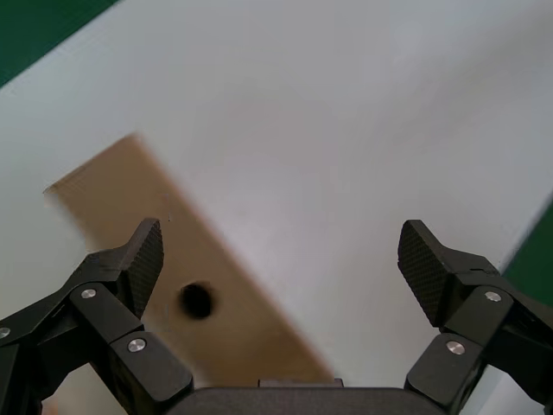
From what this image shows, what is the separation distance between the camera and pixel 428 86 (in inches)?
17.07

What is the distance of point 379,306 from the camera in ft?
1.291

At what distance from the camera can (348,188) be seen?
0.397 metres

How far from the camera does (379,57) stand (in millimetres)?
426

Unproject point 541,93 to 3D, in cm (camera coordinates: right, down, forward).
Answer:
(32.0, -13.8, 46.8)

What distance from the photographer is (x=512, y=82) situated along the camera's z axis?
461 millimetres

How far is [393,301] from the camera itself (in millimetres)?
397

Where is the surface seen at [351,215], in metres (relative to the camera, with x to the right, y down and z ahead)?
(0.077, 0.009, 0.395)

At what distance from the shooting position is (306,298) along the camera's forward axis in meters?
0.382

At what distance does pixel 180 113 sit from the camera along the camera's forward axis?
1.231ft

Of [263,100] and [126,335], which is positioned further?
[263,100]

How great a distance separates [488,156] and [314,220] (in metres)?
0.223

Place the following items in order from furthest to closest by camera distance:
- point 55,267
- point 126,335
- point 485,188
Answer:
point 485,188, point 55,267, point 126,335

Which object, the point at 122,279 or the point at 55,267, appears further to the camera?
the point at 55,267

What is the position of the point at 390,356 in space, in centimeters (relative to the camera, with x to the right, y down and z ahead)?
(11.8, 15.5, 39.1)

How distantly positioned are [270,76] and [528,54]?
0.325m

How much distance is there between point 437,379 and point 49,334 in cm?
9.3

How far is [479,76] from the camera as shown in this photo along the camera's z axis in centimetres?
45.1

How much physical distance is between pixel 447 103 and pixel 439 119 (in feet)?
0.076

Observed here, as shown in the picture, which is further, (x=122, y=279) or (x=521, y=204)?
(x=521, y=204)

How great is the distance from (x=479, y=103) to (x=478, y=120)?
0.071 ft

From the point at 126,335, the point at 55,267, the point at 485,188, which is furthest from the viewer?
the point at 485,188

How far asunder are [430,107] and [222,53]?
0.780 ft
